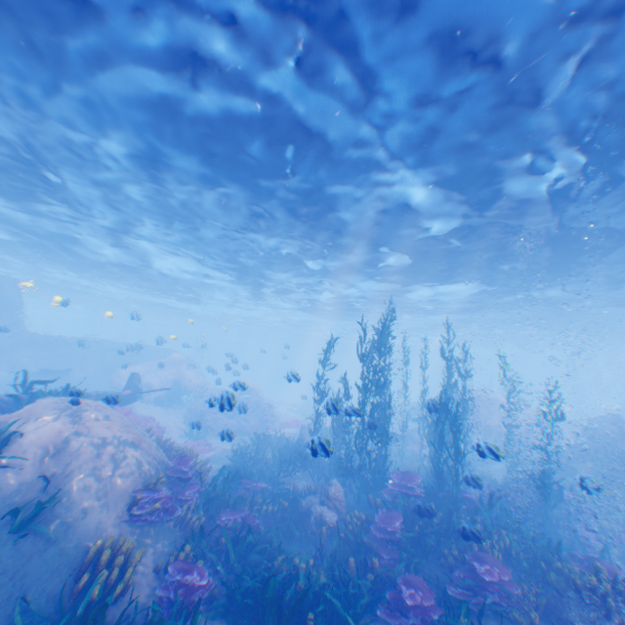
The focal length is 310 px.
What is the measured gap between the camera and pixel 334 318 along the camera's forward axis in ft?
140

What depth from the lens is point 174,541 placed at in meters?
7.97

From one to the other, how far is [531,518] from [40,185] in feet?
85.3

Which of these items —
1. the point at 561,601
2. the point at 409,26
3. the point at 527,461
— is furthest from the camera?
the point at 527,461

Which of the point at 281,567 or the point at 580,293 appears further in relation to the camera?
the point at 580,293

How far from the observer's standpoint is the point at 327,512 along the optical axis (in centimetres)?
1050

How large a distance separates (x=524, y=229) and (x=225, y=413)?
23827 mm

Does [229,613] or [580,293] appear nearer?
[229,613]

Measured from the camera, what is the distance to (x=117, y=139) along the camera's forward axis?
11031mm

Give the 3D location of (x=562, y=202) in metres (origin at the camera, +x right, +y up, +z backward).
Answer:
(9.66, 4.25, -12.10)

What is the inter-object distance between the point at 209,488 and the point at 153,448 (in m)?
2.28

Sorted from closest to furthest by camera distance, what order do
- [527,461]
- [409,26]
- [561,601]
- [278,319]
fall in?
1. [409,26]
2. [561,601]
3. [527,461]
4. [278,319]

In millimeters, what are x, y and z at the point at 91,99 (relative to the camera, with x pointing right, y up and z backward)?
(-6641, 6407, -9383)

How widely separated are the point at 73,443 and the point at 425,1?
1302 centimetres

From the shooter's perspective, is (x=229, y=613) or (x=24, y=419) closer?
(x=229, y=613)

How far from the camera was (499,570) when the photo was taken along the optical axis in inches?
293

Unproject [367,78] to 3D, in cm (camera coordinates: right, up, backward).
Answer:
(139, 589, -786)

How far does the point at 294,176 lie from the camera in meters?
12.1

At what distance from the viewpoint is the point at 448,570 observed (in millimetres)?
8320

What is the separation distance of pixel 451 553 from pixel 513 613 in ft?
5.96

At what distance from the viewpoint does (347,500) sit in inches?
497

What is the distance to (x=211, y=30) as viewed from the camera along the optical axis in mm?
7102

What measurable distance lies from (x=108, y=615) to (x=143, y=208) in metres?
15.8
